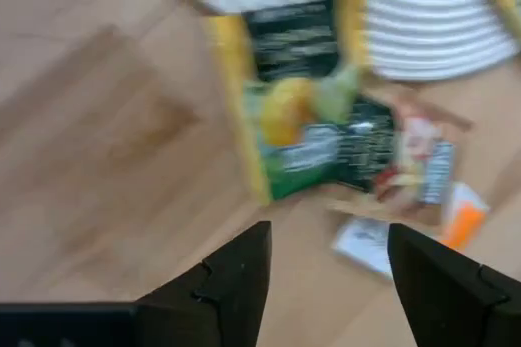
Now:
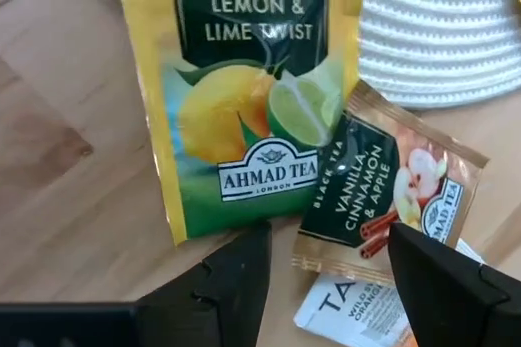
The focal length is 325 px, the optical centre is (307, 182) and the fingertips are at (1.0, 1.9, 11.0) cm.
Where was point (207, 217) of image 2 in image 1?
[285, 184]
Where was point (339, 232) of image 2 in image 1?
[362, 181]
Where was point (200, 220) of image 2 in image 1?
[281, 187]
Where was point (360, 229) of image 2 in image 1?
[376, 179]
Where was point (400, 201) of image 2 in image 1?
[405, 158]
